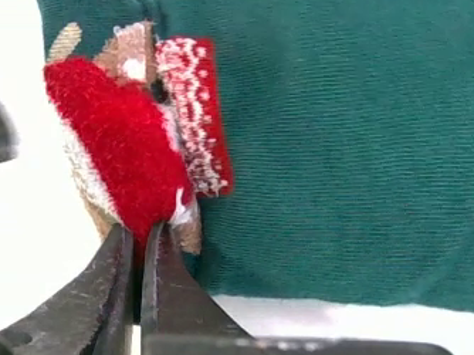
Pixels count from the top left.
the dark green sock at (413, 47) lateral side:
right
